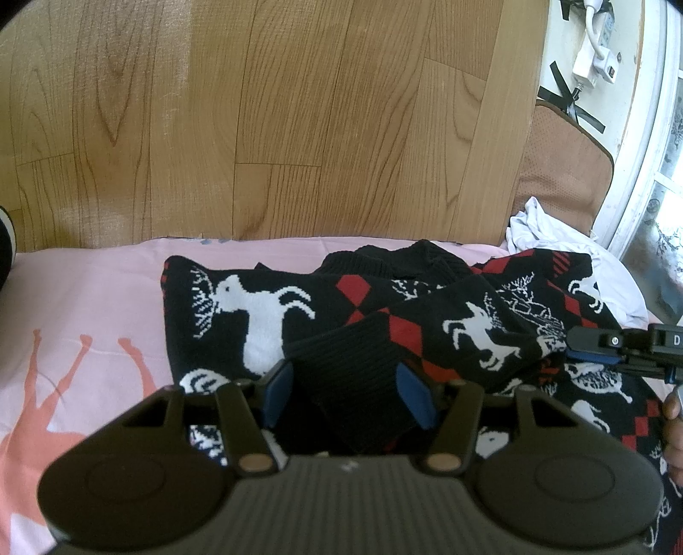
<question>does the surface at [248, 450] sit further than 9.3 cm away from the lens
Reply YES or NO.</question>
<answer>NO</answer>
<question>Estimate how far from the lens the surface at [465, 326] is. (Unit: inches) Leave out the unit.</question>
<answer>7.8</answer>
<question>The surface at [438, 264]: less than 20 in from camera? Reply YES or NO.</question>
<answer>YES</answer>
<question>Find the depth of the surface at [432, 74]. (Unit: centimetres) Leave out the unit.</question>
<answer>26.9</answer>
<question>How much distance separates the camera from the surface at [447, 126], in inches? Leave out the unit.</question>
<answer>12.2</answer>
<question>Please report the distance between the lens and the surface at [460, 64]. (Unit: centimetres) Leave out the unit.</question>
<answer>26.6</answer>
